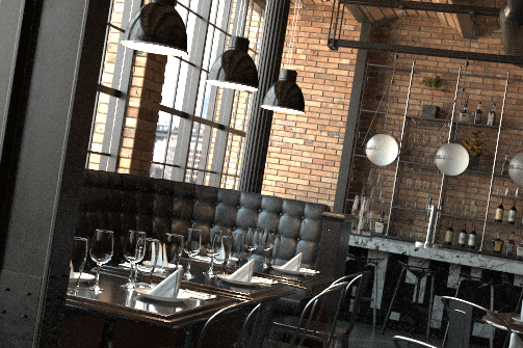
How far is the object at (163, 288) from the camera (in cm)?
382.9
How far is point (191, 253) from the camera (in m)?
4.738
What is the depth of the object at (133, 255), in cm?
399.0
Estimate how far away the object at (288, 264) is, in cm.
590.7
